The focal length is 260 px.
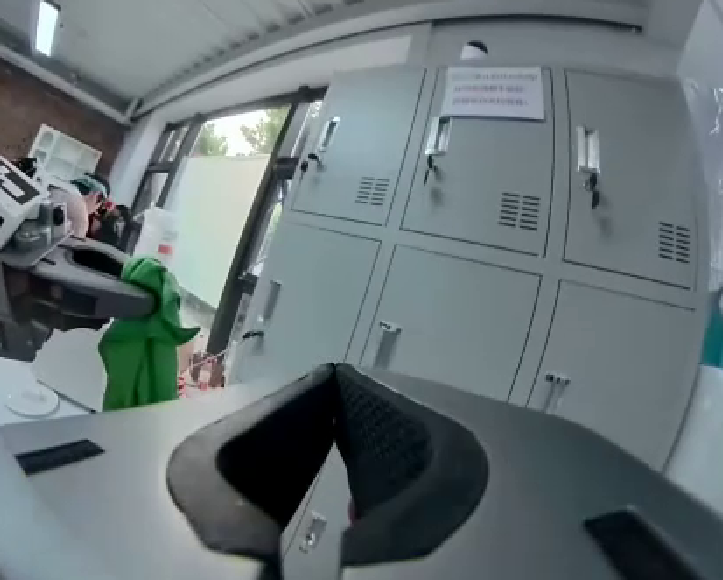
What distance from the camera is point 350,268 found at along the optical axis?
0.535 metres

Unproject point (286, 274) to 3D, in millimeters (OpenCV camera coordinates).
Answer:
(-175, -34, 601)

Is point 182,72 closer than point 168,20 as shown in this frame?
No

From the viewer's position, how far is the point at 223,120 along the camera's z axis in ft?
7.159

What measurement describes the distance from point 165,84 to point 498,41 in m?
3.667

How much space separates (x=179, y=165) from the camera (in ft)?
7.752

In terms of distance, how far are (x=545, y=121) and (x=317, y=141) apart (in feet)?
1.736

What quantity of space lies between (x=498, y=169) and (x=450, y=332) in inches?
12.09

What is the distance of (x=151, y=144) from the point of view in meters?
2.598

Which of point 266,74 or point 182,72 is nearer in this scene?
point 266,74

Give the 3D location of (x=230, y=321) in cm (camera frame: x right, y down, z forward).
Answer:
(-91.7, 24.5, 175.8)

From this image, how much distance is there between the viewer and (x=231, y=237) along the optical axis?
1852 mm

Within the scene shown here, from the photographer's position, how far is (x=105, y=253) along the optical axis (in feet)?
0.604

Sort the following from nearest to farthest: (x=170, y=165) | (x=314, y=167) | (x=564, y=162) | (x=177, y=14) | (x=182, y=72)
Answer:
1. (x=564, y=162)
2. (x=314, y=167)
3. (x=177, y=14)
4. (x=182, y=72)
5. (x=170, y=165)

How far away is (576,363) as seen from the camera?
362 millimetres

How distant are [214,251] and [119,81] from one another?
10.548ft

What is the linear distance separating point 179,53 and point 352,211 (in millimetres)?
2988

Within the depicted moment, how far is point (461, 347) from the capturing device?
1.440 feet

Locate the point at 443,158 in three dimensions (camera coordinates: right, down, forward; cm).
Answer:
(16.8, -25.5, 47.3)

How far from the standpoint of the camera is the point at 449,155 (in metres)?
0.469

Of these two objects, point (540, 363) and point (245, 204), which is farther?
point (245, 204)

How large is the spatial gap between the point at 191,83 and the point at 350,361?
10.200 ft

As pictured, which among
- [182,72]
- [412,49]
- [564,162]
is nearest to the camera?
[564,162]
